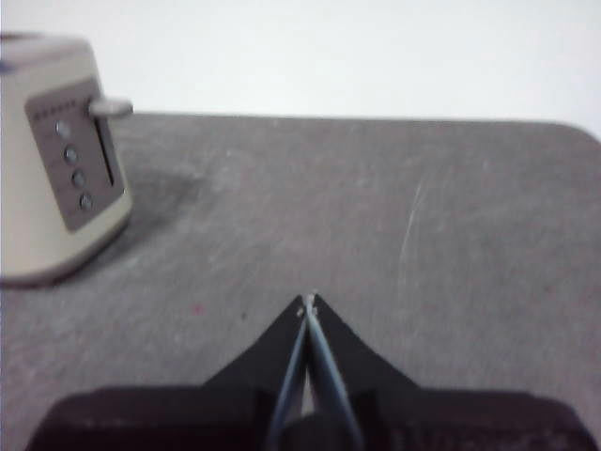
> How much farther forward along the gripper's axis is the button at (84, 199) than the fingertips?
22.8 centimeters.
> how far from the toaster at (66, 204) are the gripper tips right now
28.5 centimeters.
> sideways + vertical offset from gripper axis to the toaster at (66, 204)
18.9 centimeters to the left; 3.3 centimeters down.
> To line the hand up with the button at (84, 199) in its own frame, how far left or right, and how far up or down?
18.3 centimeters to the left; 3.5 centimeters down.
